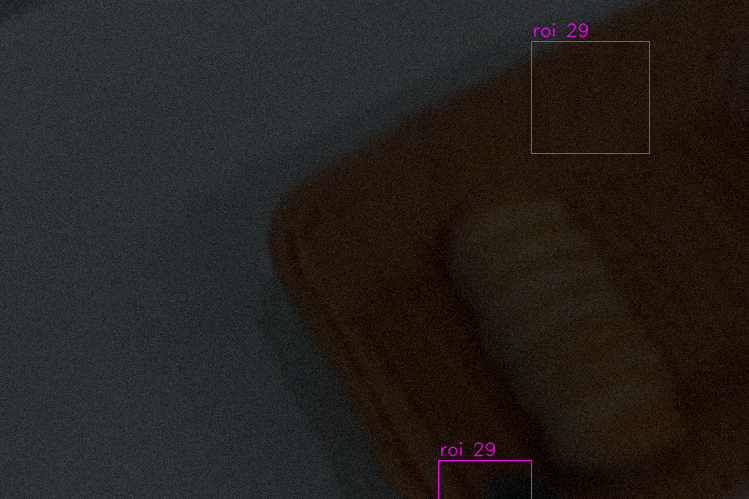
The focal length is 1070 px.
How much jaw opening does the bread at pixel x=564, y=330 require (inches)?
2.5
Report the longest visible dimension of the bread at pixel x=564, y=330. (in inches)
5.5
